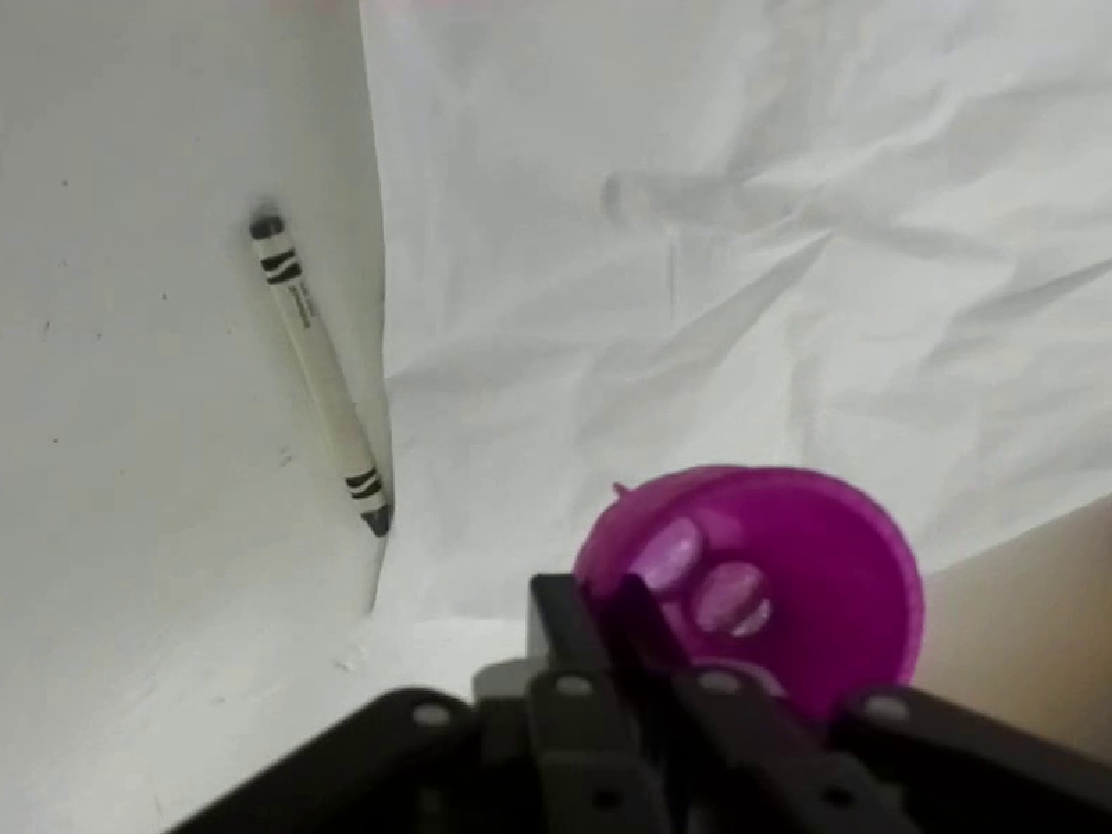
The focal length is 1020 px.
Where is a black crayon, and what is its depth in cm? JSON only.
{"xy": [319, 377], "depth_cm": 26.5}
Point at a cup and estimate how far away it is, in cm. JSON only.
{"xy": [827, 571], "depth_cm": 18.5}
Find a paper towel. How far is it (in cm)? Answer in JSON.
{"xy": [766, 280], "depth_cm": 25.4}
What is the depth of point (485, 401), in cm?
26.6
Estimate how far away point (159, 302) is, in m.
0.26
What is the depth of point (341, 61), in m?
0.24
